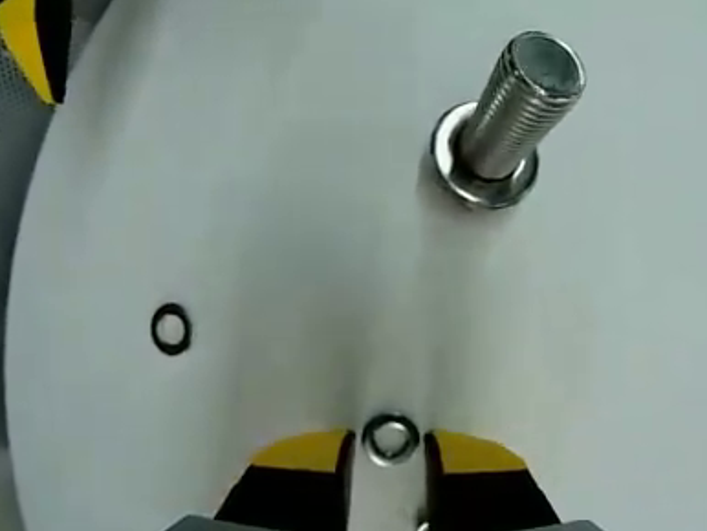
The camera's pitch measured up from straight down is 7°.
